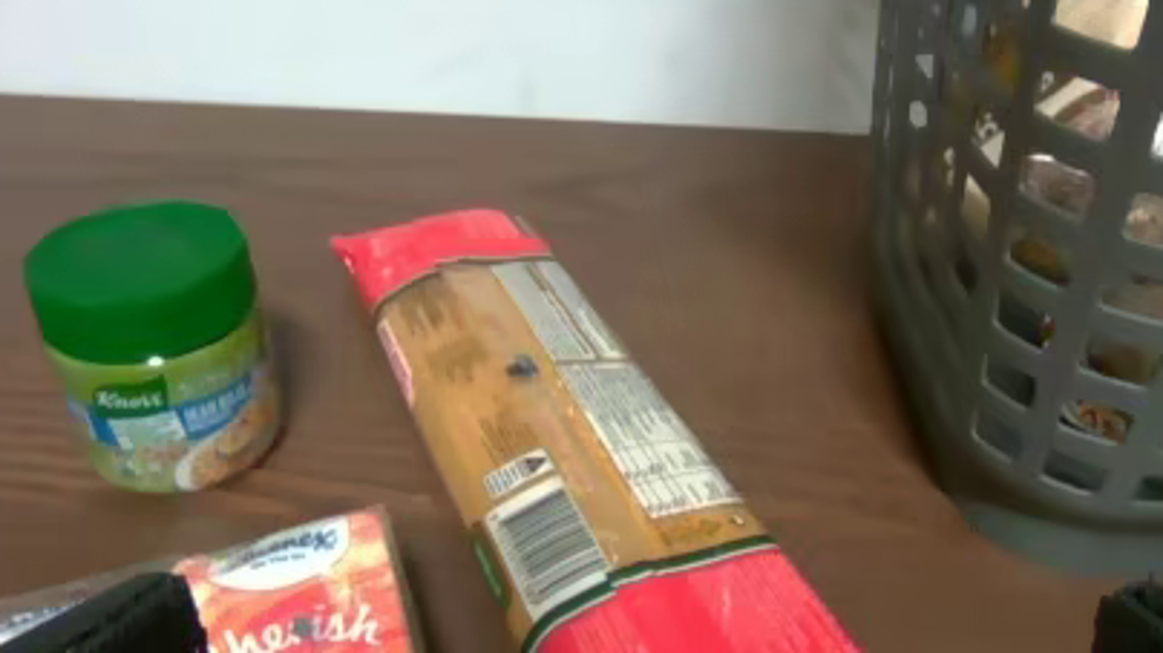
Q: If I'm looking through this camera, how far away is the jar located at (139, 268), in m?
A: 0.290 meters.
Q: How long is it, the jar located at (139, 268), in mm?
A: 97 millimeters.
